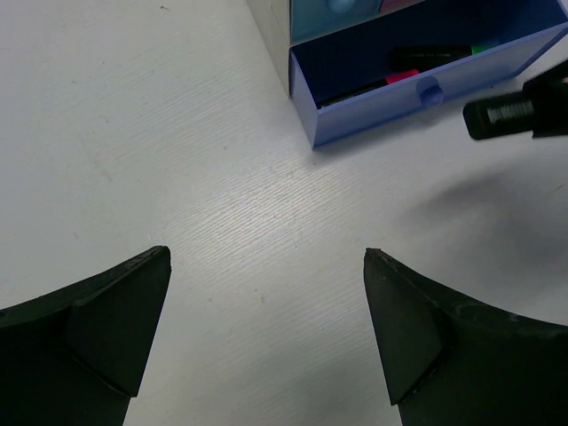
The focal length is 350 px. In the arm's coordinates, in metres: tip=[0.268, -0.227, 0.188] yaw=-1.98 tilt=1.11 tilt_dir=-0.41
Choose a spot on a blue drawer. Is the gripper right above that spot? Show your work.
Blue drawer: at (334, 64)
Where the gripper would land: (272, 276)
Offset right in the picture ≈ 0.061 m
Offset up in the picture ≈ 0.214 m
Picture right, in the arm's axes = (cos(yaw), sin(yaw)) = (cos(-1.98), sin(-1.98)) = (-0.398, -0.917)
Picture up, in the arm's axes = (-sin(yaw), cos(yaw)) = (0.917, -0.398)
Move = offset right * picture right + offset up * picture up = 0.061 * (-0.398, -0.917) + 0.214 * (0.917, -0.398) = (0.172, -0.141) m
Target = tip + move = (0.268, -0.227) + (0.172, -0.141) = (0.440, -0.368) m
Length of the move = sqrt(0.172^2 + (-0.141)^2) = 0.222 m
Lined up (within 0.02 m)? 0.222 >= 0.02, so no
